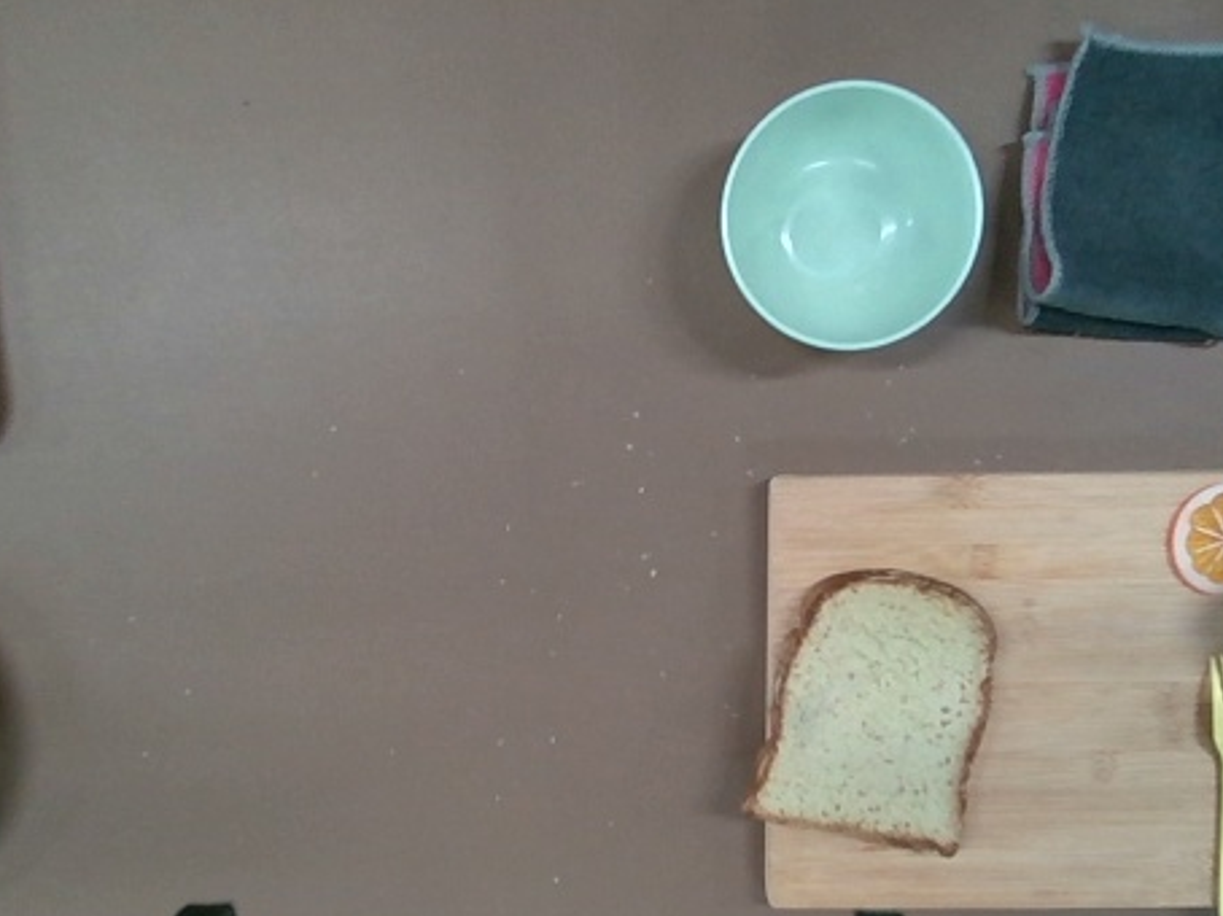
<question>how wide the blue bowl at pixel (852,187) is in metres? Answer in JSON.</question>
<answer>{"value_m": 0.118}</answer>
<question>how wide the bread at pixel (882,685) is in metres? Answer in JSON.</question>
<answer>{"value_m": 0.108}</answer>
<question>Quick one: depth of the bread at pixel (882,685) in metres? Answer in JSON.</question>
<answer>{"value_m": 0.533}</answer>
